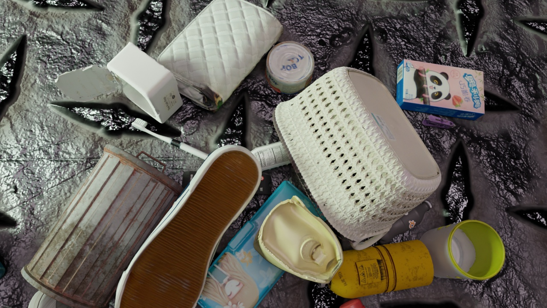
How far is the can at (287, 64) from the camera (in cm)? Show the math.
Opposite edges: (290, 41), (290, 94)
Physical size ≈ 9.4 cm
Apparent size = 94 - 41 = 53 px
Focal length ≈ 390 px
Distance from the camera = focal length · physical size / apparent size = 390 · 9.4 / 53 = 69.2 cm
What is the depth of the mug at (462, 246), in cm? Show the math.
Opposite edges: (419, 240), (502, 240)
Physical size ≈ 12.5 cm
Apparent size = 502 - 419 = 83 px
Distance from the camera = focal length · physical size / apparent size = 390 · 12.5 / 83 = 58.7 cm
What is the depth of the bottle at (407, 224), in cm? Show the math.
Opposite edges: (378, 243), (431, 205)
Physical size ≈ 10.7 cm
Apparent size = √((431 - 378)² + (243 - 205)²) = 65 px
Distance from the camera = focal length · physical size / apparent size = 390 · 10.7 / 65 = 64.2 cm
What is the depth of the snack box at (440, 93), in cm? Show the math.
Opposite edges: (396, 82), (484, 96)
Physical size ≈ 16.3 cm
Apparent size = √((484 - 396)² + (96 - 82)²) = 89 px
Distance from the camera = focal length · physical size / apparent size = 390 · 16.3 / 89 = 71.4 cm
